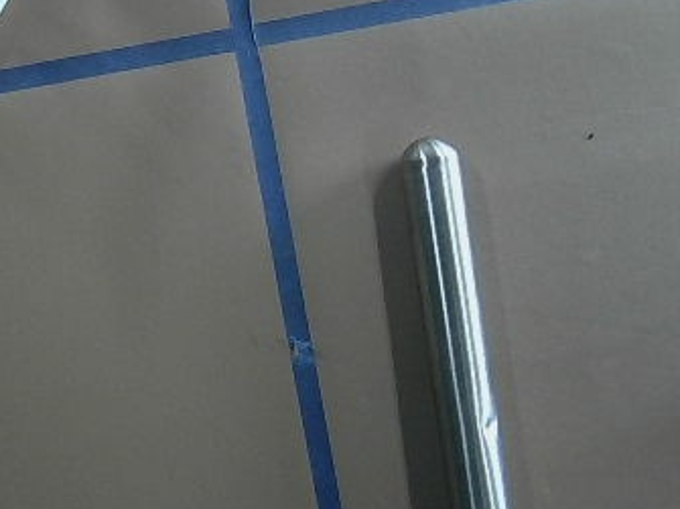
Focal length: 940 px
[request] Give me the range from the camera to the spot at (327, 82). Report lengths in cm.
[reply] 39.2 cm.
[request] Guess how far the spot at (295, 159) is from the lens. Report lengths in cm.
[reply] 39.3 cm.
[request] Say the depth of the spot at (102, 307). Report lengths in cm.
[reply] 38.7 cm.
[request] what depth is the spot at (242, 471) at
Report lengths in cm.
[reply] 40.1 cm.
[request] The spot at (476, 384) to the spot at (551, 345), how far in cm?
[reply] 4.3 cm.
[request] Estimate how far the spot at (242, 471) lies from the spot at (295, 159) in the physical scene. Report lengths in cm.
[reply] 13.3 cm.
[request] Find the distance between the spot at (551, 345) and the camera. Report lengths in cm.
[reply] 41.4 cm.
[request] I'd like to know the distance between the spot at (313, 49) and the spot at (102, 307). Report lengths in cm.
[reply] 13.9 cm.
